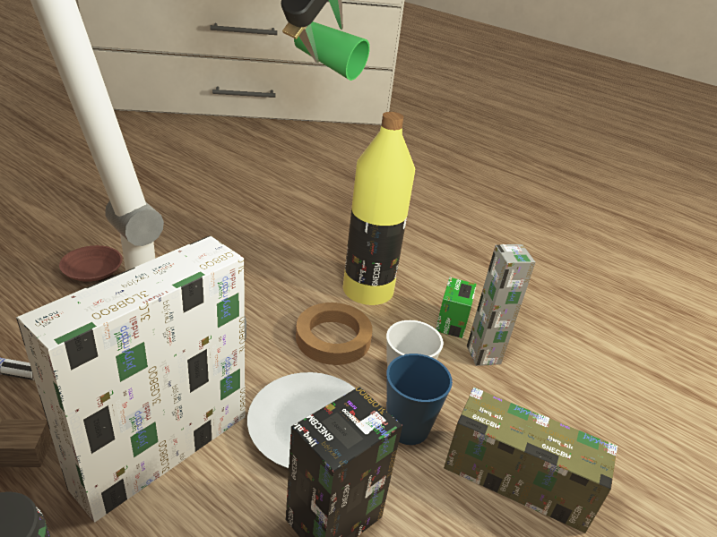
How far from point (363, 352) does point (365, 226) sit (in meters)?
0.189

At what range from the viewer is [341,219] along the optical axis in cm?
120.3

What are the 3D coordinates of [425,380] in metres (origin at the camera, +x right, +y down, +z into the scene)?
(0.087, 0.147, 0.777)

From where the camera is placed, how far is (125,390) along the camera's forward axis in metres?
0.581

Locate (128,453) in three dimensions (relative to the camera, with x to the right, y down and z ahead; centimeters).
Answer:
(-24.2, 19.5, 62.7)

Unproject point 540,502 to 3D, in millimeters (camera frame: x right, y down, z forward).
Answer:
(212, 273, 693)

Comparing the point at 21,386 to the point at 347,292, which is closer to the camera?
the point at 21,386

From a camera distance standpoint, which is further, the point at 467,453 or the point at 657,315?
the point at 657,315

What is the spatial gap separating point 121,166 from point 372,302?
0.435 m

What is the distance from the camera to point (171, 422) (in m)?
0.659

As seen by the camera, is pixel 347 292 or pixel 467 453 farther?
pixel 347 292

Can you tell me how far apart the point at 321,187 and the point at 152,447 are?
0.766 meters

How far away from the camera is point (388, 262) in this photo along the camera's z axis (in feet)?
3.103

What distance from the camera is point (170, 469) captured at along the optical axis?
2.292 feet

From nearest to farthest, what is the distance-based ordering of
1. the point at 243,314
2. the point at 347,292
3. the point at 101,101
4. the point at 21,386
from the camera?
the point at 243,314, the point at 101,101, the point at 21,386, the point at 347,292

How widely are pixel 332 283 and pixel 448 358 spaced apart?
24.6 cm

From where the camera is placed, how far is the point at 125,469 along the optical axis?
0.634 m

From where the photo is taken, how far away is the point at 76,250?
99.2 centimetres

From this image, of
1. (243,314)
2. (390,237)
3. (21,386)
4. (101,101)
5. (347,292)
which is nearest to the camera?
(243,314)

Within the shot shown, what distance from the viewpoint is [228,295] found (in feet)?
2.086

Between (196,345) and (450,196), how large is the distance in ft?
2.736

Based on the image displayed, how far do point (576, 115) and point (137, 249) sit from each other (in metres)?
1.488

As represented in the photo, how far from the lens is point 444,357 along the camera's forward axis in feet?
2.965
